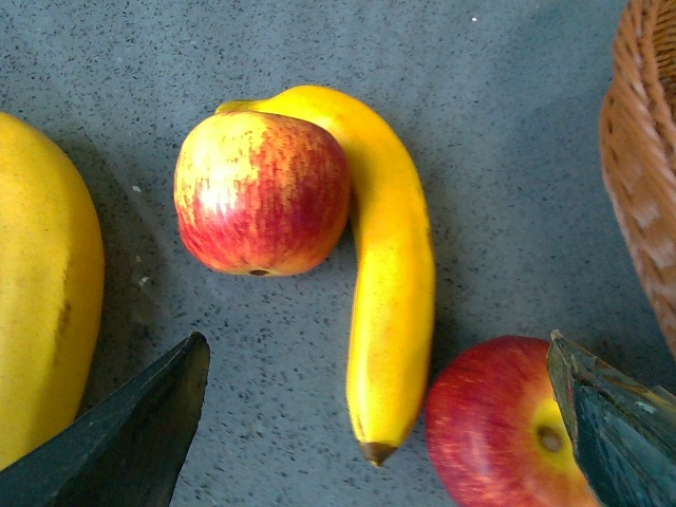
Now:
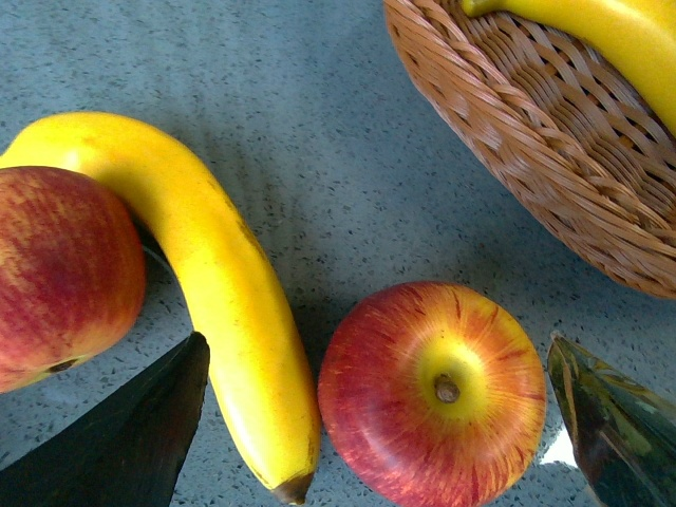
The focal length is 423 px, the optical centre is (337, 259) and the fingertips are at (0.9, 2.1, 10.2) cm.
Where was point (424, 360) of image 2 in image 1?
[542, 408]
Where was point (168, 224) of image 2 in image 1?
[375, 206]
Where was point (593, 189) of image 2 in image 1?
out of view
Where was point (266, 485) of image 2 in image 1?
[360, 437]
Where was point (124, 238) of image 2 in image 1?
[346, 202]
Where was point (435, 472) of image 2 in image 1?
[520, 496]
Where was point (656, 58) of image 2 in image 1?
out of view
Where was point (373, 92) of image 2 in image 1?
[562, 168]
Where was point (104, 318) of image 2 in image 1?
[310, 253]
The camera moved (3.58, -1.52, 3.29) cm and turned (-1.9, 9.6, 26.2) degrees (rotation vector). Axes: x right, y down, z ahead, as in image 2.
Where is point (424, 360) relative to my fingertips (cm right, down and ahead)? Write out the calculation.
In image 1: (542, 408)
Lens distortion: small
Corrected for the turn = (542, 408) rotated by (1.9, -9.6, -26.2) degrees = (498, 301)
Parallax in x = 498 - 424 = 74 px
Pixels from centre = 498 - 337 = 161 px
Depth = (focal length * move right - pixels from centre * move ahead) / parallax = (423 * 3.58 - 161 * 3.29) / 74 = (1514.34 - 529.69) / 74 = 984.65 / 74 = 13.3 cm
Right of the camera = (x - centre x) * depth / focal length = (424 - 337) * 13.3 / 423 = 2.7 cm
Down from the camera = (y - centre y) * depth / focal length = (360 - 259) * 13.3 / 423 = 3.2 cm
Offset = (right, down, depth) - fingertips = (2.7, 3.2, 13.3) - (0.9, 2.1, 10.2) = (1.8, 1.1, 3.1) cm
Is that point where the fingertips would close? no
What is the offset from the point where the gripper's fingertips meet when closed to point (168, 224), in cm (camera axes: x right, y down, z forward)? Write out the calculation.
In image 1: (375, 206)
Lens distortion: small
Corrected for the turn = (375, 206) rotated by (1.9, -9.6, -26.2) degrees = (276, 196)
Parallax in x = 276 - 168 = 108 px
Pixels from centre = 276 - 337 = -61 px
Depth = (focal length * move right - pixels from centre * move ahead) / parallax = (423 * 3.58 - (-61) * 3.29) / 108 = (1514.34 - (-200.69)) / 108 = 1715.03 / 108 = 15.9 cm
Right of the camera = (x - centre x) * depth / focal length = (168 - 337) * 15.9 / 423 = -6.4 cm
Down from the camera = (y - centre y) * depth / focal length = (224 - 259) * 15.9 / 423 = -1.3 cm
Offset = (right, down, depth) - fingertips = (-6.4, -1.3, 15.9) - (0.9, 2.1, 10.2) = (-7.3, -3.4, 5.7) cm
Is that point where the fingertips would close? no
